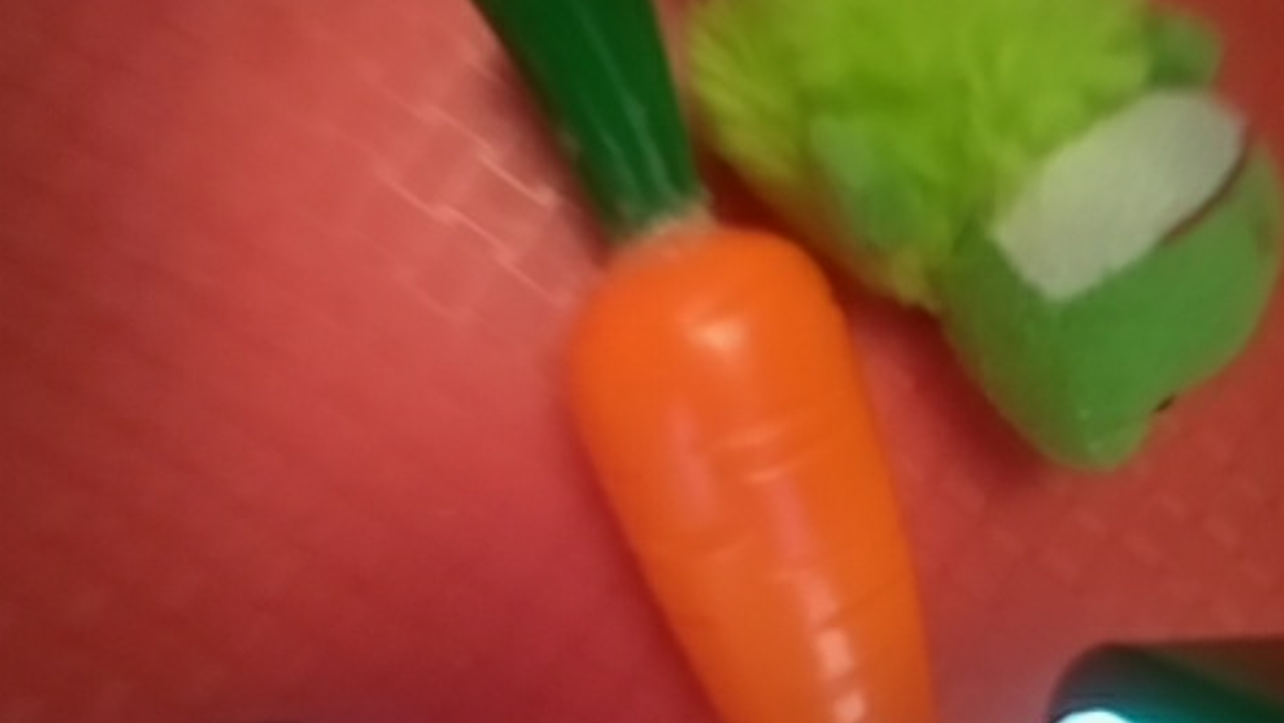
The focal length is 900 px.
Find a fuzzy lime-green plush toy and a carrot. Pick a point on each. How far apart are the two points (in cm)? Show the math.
Fuzzy lime-green plush toy: pixel (944, 72), depth: about 7.7 cm
Carrot: pixel (721, 405), depth: about 8.7 cm
Offset in the image plane: about 3.4 cm
Depth offset = 8.7 - 7.7 = 1.0 cm
Straight-line distance = sqrt(offset in the image plane^2 + depth offset^2) = sqrt(3.4^2 + 1.0^2) = 3.5 cm
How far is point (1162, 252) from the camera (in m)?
0.077
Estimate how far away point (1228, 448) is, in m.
0.117
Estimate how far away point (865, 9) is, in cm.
7.8
